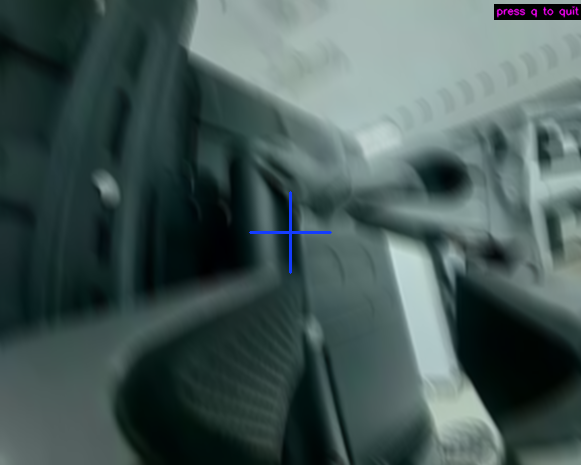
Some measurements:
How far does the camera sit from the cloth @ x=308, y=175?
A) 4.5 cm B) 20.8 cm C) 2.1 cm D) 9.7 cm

B

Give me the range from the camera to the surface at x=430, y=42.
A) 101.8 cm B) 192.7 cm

B

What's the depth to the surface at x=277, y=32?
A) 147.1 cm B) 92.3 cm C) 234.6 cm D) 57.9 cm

A

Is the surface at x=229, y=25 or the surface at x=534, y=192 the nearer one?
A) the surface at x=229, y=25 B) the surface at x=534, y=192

B

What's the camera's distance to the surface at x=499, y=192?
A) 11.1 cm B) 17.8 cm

B

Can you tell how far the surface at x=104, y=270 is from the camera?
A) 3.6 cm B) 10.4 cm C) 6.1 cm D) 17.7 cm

D

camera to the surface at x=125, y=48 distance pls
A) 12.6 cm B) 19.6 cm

B

